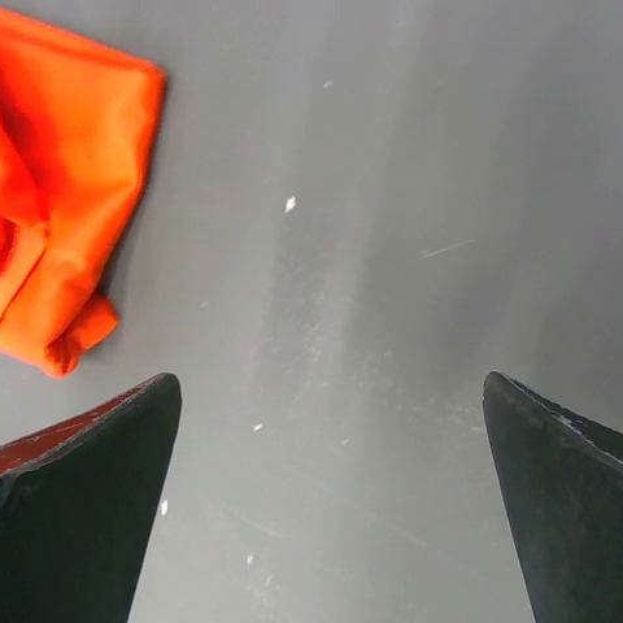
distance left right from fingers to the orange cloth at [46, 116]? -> Left 0.159 meters.
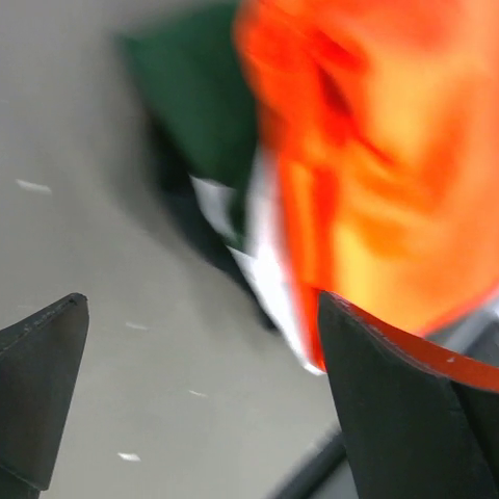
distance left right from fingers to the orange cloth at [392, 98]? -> Right 0.088 meters.
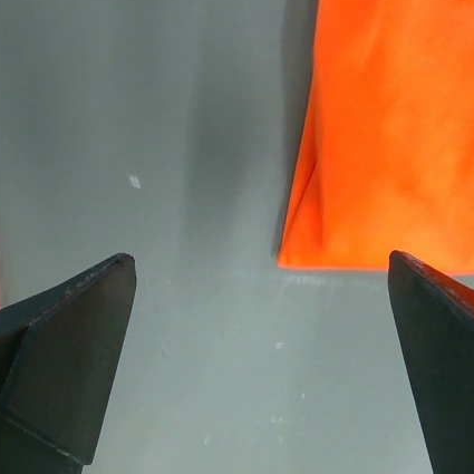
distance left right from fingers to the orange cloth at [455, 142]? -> Right 0.092 meters.
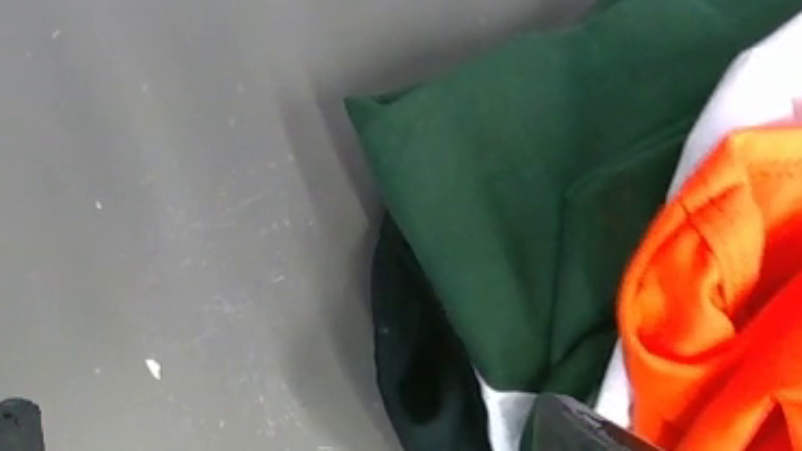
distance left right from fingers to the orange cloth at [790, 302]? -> Right 0.115 meters.
